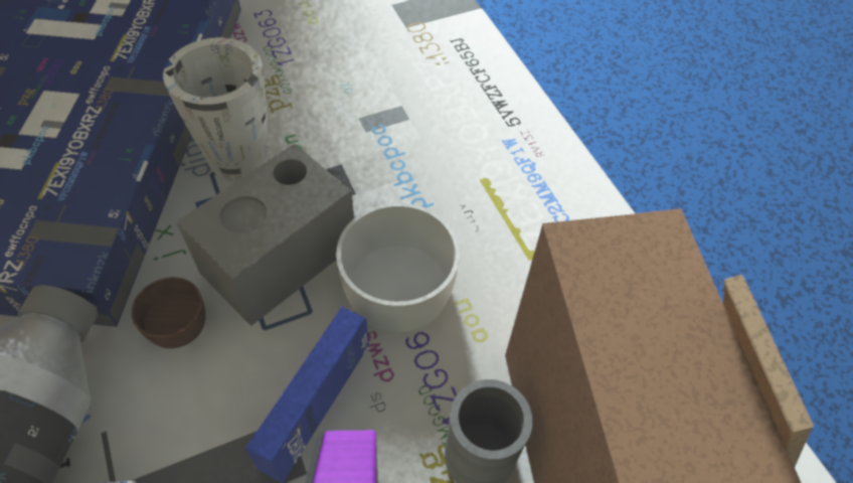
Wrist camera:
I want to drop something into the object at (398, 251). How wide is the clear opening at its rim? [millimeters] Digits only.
56

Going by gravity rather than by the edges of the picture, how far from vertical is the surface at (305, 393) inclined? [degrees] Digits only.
90

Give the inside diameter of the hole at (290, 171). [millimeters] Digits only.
17

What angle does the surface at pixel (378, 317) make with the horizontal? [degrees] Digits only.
85

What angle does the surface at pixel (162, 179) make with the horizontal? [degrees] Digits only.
90

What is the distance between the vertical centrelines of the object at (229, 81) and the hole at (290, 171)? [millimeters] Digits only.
63

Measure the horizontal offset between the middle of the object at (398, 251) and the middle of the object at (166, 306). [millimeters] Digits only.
115

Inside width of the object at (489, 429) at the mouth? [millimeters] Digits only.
26

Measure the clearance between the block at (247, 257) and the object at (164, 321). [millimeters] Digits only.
9

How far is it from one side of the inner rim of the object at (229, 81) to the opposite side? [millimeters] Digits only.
40

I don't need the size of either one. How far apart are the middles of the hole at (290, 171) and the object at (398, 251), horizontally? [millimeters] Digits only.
68

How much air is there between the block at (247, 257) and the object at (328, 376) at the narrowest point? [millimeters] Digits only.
37

